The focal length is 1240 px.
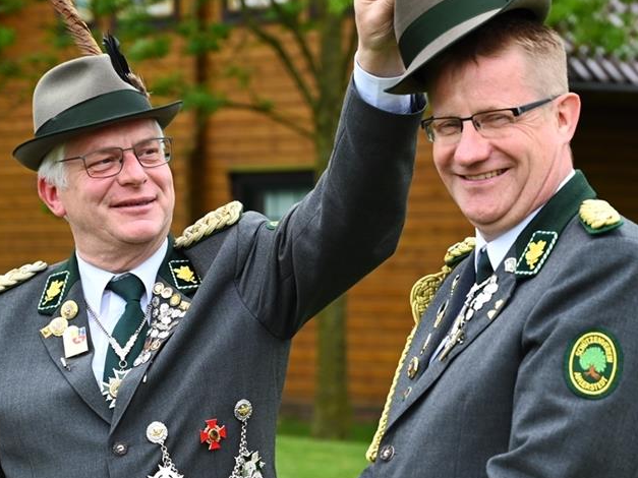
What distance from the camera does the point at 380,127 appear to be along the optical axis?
2693mm

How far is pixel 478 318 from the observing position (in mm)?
2373

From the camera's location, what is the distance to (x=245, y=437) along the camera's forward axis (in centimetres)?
311

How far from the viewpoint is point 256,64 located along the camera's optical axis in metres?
12.9

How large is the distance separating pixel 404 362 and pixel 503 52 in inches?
28.7

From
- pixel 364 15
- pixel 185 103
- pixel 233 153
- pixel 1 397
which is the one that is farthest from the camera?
pixel 233 153

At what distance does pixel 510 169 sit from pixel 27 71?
11.2 m

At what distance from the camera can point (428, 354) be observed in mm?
2517

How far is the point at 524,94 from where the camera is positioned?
223cm

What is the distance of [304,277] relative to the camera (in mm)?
2947

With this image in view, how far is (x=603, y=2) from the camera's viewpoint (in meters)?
8.23

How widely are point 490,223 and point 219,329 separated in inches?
39.4

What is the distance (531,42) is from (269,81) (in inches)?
422

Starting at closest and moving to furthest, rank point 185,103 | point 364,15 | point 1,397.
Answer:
point 364,15, point 1,397, point 185,103

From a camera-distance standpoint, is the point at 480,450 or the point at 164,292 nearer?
the point at 480,450

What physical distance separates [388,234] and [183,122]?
10.8 meters

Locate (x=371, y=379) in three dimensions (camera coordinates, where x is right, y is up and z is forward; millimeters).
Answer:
(523, -1393, 12292)

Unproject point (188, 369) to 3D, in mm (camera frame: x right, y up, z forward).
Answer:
(-324, -325, 3094)

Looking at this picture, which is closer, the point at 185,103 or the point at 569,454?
the point at 569,454

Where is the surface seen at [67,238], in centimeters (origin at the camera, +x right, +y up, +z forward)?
(-289, 1, 1430)

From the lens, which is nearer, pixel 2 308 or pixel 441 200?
pixel 2 308

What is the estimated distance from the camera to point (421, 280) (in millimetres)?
2886

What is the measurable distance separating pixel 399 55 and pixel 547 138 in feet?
1.75
